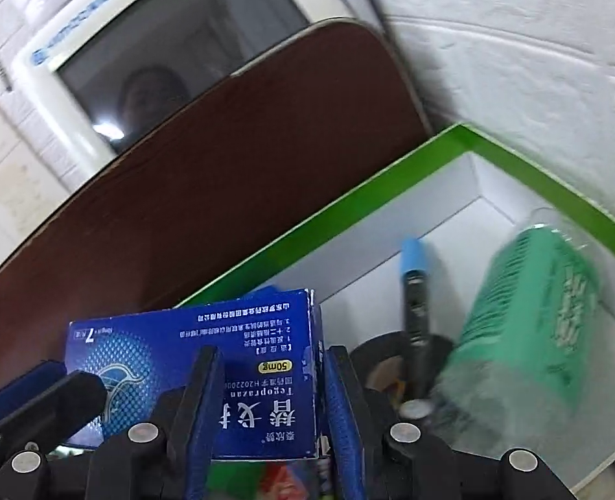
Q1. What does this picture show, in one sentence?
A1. It shows my dark gripper at a blue medicine box over an open, green-rimmed white box that holds a bottle and other small items.

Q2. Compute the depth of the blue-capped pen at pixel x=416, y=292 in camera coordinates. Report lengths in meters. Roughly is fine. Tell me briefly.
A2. The blue-capped pen at pixel x=416, y=292 sits about 0.22 m away.

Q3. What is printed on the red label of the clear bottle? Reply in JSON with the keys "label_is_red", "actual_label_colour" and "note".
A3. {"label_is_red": false, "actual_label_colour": "green", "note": "The bottle's label is green, not red, and its print is too blurry for me to read."}

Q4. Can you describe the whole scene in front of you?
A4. My gripper is at a blue medicine box, above an open white box with a green rim that also holds a clear bottle with a green label and a dark pen-like item with a light blue cap. Behind it are a dark brown panel and a pale device with a dark screen. A white wall is on the right.

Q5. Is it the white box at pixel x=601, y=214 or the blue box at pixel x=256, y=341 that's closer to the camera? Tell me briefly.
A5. Should be the blue box.

